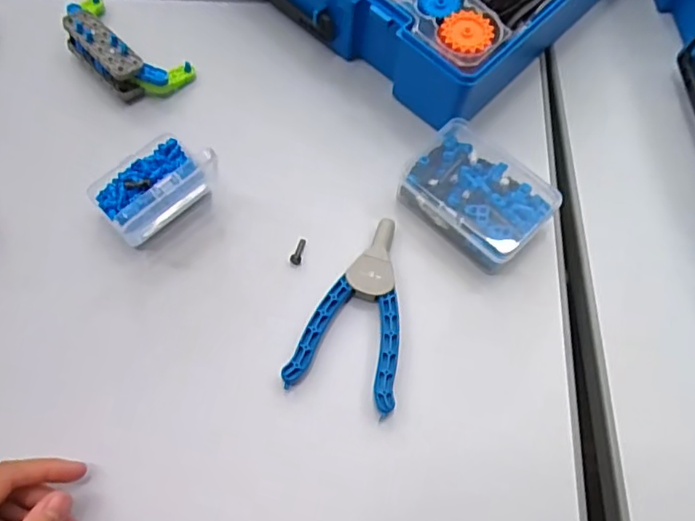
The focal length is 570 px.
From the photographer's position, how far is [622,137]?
45.4 centimetres

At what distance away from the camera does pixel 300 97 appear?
0.46 m

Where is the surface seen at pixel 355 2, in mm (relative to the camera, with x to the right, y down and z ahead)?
(4, -181, 412)

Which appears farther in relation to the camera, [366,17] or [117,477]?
[366,17]

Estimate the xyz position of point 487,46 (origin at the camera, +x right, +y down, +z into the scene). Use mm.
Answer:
(92, -141, 393)

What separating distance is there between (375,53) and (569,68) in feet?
0.52

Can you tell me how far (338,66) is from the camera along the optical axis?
470mm

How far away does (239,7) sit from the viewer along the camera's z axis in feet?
1.59

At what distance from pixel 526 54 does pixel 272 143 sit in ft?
0.70

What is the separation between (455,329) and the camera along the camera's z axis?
390 millimetres

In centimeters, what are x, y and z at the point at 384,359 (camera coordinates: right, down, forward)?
(2.3, 6.3, 36.7)

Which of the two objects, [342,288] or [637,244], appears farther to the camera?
[637,244]

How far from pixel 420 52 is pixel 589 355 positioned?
23.2 centimetres

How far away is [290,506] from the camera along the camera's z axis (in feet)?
1.13

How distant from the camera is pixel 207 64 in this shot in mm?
459

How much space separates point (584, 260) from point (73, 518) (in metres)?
0.37

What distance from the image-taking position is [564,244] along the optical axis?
0.42 metres

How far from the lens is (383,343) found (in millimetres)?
370

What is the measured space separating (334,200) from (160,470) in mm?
218

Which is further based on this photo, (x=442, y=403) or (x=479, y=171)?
(x=479, y=171)

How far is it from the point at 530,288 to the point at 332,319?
13.9 cm
